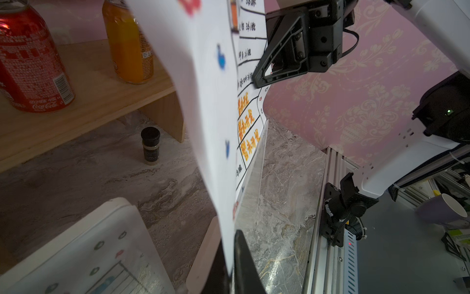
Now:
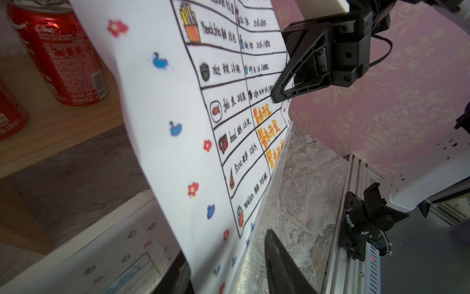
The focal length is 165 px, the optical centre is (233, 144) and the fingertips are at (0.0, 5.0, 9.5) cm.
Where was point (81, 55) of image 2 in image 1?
[38, 58]
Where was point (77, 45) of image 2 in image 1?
[33, 47]
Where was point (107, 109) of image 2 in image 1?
[75, 114]
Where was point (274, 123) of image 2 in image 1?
[250, 113]
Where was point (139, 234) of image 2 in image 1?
[107, 245]
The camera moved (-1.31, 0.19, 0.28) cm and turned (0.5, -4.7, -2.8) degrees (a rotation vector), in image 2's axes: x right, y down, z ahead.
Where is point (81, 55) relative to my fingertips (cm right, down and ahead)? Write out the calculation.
In image 1: (38, 58)
Lens distortion: small
With the camera's turn undone = (38, 58) rotated by (-0.5, 4.7, 2.8) degrees = (72, 59)
Parallax in x = 72 − 81 = -9 px, too small to triangulate
Depth ≈ 19.7 cm
Right of the camera ≈ -18.3 cm
Down from the camera ≈ -10.0 cm
From the fingertips = (right, down, depth) − fingertips = (-18.3, -10.0, 19.7) − (0.0, 5.0, 9.5) = (-18.3, -15.0, 10.2) cm
Between the fingers? no
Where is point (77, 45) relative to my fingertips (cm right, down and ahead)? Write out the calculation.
In image 1: (33, 47)
Lens distortion: small
With the camera's turn undone = (33, 47) rotated by (-0.5, 4.7, 2.8) degrees = (69, 49)
Parallax in x = 69 − 77 = -8 px, too small to triangulate
Depth ≈ 19.0 cm
Right of the camera ≈ -18.0 cm
Down from the camera ≈ -10.7 cm
From the fingertips = (right, down, depth) − fingertips = (-18.0, -10.7, 19.0) − (0.0, 5.0, 9.5) = (-18.0, -15.7, 9.5) cm
Between the fingers? no
